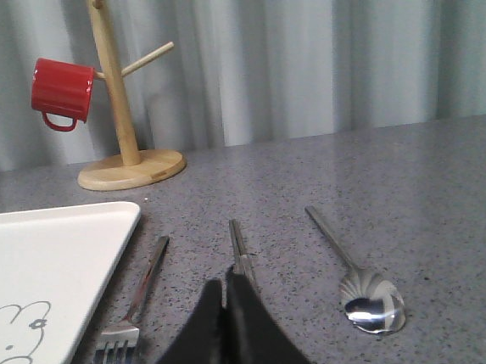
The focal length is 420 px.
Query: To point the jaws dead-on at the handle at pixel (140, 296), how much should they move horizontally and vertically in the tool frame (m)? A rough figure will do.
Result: 0.06 meters to the left, 0.10 meters down
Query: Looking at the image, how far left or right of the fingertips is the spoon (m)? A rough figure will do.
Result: 0.09 meters to the right
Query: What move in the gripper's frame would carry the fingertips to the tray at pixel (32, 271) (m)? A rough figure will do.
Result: 0.16 meters to the left, 0.12 meters down, 0.21 meters forward
